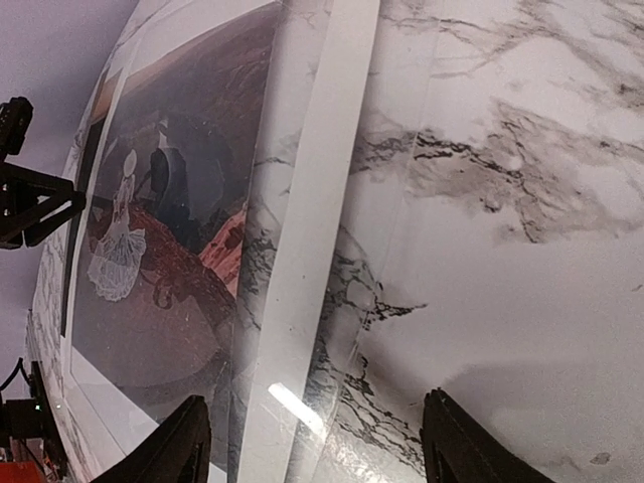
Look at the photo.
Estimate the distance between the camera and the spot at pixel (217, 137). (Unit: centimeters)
about 17.4 cm

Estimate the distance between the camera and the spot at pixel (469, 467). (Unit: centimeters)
about 6.1 cm

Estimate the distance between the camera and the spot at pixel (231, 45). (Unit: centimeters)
about 18.5 cm

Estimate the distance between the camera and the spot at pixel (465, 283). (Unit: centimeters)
about 9.6 cm

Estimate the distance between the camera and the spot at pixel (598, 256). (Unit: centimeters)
about 7.4 cm

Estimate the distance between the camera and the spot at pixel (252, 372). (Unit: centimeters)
about 13.8 cm

